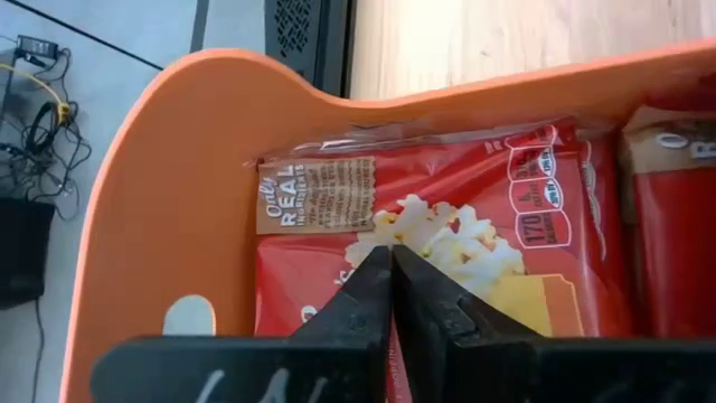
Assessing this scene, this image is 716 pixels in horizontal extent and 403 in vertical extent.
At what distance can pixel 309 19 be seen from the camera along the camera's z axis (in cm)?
19.6

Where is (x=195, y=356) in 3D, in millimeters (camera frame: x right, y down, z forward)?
(-16, 15, 35)

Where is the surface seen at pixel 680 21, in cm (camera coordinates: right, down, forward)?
(12.5, -7.2, 14.0)

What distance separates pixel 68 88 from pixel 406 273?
2.34m

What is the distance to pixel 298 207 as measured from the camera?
0.13 m

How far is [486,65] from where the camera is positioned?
0.554 ft

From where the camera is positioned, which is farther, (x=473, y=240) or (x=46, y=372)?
(x=46, y=372)

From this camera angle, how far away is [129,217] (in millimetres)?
100

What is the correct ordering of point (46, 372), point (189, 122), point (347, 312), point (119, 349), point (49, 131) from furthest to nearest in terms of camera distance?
point (49, 131), point (46, 372), point (189, 122), point (347, 312), point (119, 349)

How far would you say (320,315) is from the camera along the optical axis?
66 mm

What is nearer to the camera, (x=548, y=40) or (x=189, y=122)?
(x=189, y=122)

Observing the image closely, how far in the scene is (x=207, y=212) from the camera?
0.12m

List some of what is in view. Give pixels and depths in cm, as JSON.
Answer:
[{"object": "basket", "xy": [168, 224], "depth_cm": 11.1}, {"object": "top bag", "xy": [470, 242], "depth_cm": 11.4}]

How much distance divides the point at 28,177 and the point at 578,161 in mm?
2454

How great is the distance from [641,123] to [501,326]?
0.08 m

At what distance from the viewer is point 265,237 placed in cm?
13.5

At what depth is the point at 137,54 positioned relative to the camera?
5.309 feet

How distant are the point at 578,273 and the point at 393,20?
153 mm
